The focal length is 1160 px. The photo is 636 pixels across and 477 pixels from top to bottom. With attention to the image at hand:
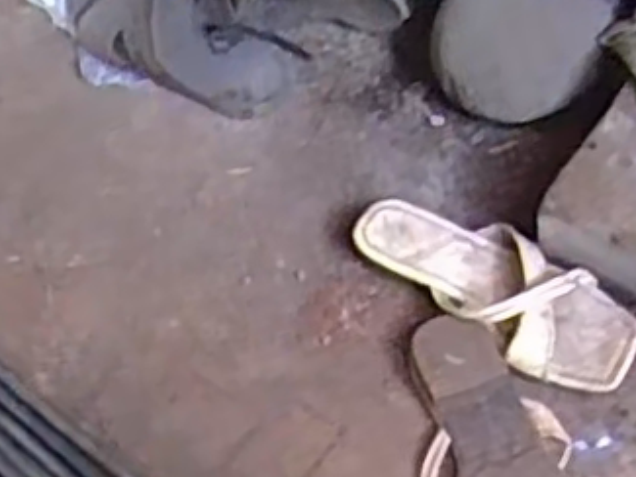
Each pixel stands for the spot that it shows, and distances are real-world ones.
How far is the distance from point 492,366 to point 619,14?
1.164 ft

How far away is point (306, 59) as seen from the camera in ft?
3.646

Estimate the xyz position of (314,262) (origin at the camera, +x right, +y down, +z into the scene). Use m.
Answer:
(-0.003, 0.021, 0.968)

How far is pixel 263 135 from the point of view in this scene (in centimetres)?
106.5

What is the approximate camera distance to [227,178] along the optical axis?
103.9 centimetres

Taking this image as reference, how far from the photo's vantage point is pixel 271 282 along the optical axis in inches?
37.89

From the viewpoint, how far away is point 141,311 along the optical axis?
964 mm

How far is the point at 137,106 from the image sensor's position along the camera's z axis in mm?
1104

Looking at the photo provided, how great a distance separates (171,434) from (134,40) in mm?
407

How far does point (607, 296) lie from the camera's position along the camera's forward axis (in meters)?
0.891

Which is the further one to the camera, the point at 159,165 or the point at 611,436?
the point at 159,165

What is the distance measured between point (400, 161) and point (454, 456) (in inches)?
12.12

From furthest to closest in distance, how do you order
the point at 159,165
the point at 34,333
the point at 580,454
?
the point at 159,165 → the point at 34,333 → the point at 580,454

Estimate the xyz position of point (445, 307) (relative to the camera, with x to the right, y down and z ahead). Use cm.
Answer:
(10.0, 5.5, 90.6)

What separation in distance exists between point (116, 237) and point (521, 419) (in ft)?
1.271

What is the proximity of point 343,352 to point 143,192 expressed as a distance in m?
0.252

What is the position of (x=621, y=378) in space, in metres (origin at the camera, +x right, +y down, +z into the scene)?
(0.227, 0.105, 0.862)

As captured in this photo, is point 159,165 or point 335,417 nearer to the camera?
point 335,417

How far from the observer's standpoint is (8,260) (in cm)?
100.8

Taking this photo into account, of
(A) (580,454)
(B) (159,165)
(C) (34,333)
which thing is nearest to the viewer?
(A) (580,454)

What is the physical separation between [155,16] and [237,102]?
0.114 m

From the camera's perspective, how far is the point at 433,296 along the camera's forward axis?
0.916 meters
